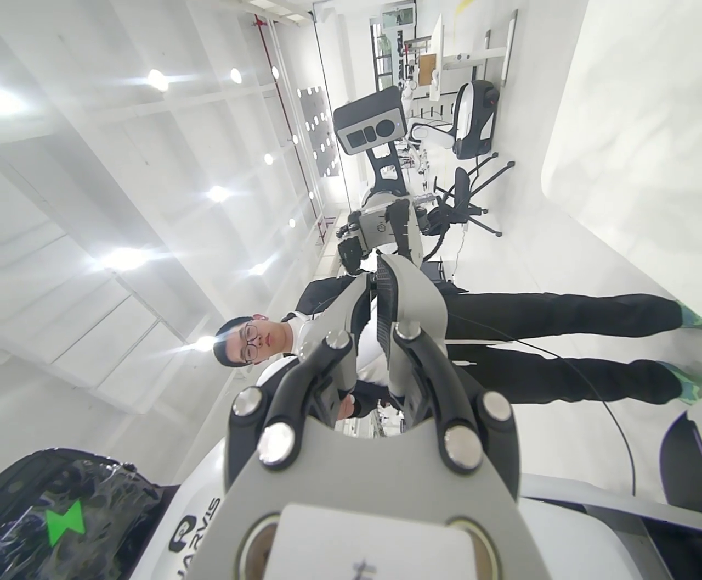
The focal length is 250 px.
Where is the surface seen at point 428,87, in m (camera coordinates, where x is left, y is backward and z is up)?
(-0.592, -2.550, 1.919)

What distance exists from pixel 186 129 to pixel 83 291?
2.597 m

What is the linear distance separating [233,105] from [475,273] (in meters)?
5.057

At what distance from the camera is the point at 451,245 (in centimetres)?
415.2

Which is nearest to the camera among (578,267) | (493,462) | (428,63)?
(493,462)

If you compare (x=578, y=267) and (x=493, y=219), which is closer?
(x=578, y=267)

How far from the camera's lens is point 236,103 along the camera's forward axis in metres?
4.474

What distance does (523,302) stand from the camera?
2.538ft

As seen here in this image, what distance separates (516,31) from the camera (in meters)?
1.979

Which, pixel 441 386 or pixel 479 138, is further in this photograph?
pixel 479 138

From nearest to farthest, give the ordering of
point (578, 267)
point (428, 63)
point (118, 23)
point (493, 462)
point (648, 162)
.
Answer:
point (493, 462)
point (648, 162)
point (578, 267)
point (428, 63)
point (118, 23)

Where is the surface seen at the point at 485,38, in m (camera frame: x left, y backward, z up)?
(-1.145, -2.464, 2.347)

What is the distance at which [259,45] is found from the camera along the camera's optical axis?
5143mm

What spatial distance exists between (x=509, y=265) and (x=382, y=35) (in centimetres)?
566.4

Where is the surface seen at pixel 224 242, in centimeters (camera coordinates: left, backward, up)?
(256.1, -421.1, 49.9)

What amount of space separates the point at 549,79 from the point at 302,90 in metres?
5.911

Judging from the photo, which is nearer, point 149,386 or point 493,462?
point 493,462

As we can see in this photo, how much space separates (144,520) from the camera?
1.237 ft

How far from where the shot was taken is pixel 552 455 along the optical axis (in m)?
1.552

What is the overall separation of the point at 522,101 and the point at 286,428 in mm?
2582

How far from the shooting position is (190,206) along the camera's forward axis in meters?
3.728

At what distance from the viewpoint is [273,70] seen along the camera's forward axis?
5.428 metres

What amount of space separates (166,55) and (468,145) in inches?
176.71
